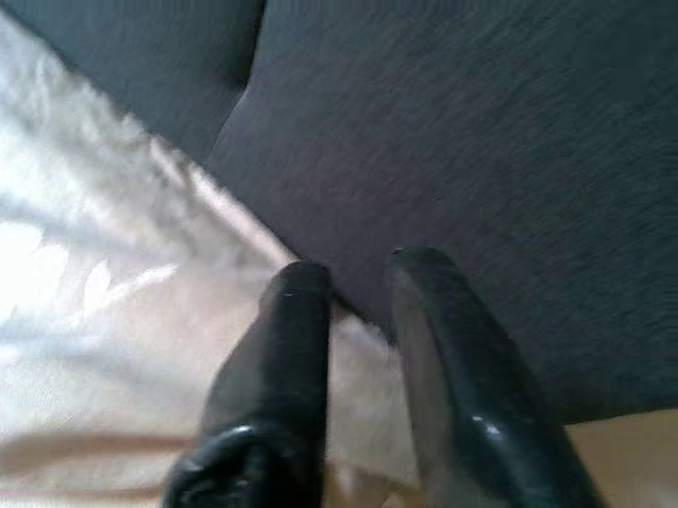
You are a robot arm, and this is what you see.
A string stretched from point (x=349, y=223) to point (x=299, y=91) would measure 7 cm.
Seen from the camera, point (x=575, y=18) lies at a depth of 14 cm.
Of point (x=299, y=91) and point (x=563, y=230), the shallower in depth is point (x=563, y=230).
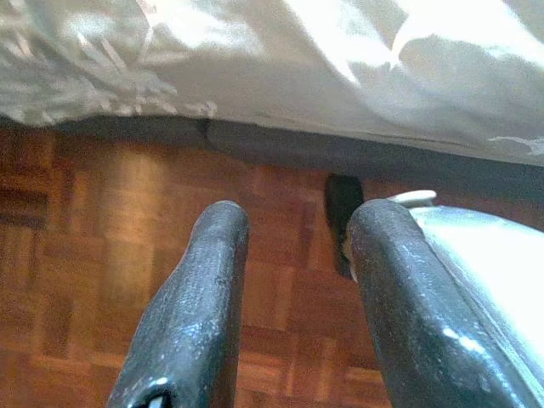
A string stretched from point (x=148, y=155) to point (x=263, y=180) would measure 25 cm.
Seen from the camera, point (x=302, y=85) lies at a depth of 29 cm.
Of point (x=303, y=14) and point (x=263, y=180), the shallower in depth is point (x=303, y=14).
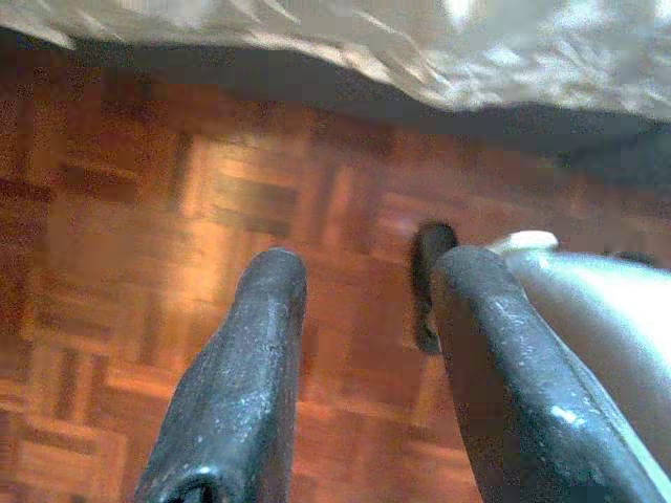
A string stretched from point (x=365, y=315) to point (x=316, y=256) would measure 13 cm.
Seen from the camera, point (x=581, y=118) lies at a depth of 45 cm.
Of point (x=650, y=92) and point (x=316, y=256), the shallower in depth is point (x=650, y=92).
